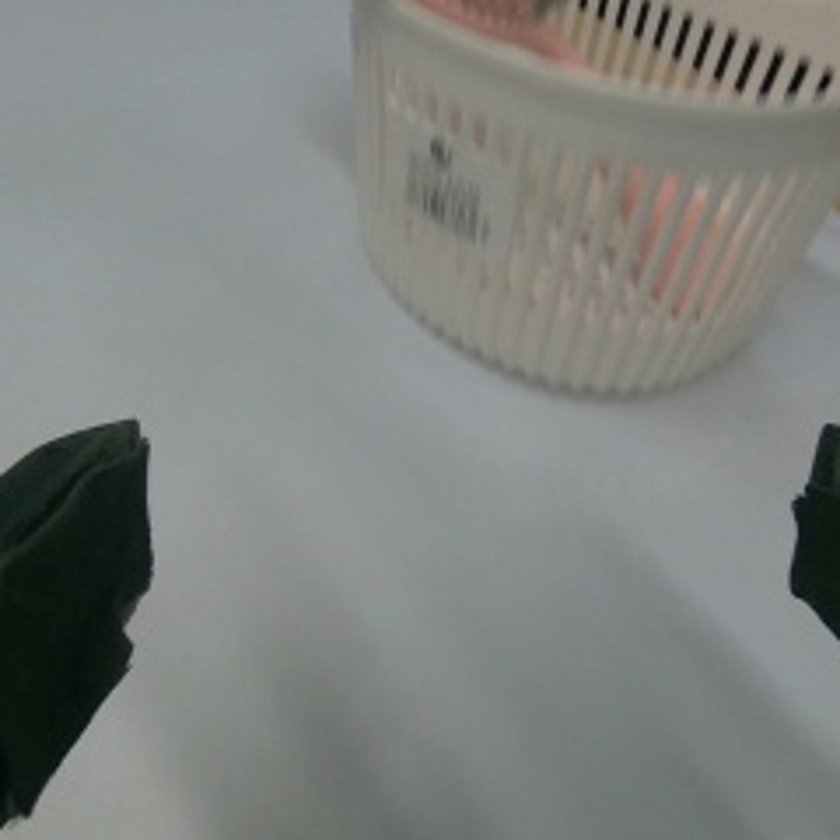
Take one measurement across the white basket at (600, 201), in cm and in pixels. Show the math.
True size: about 13.7 cm
Opposite edges: (362, 196), (834, 196)
Size in pixels = 834 - 362 = 472 px
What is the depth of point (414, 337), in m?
0.256
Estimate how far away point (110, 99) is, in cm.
34.8
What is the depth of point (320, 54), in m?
0.391
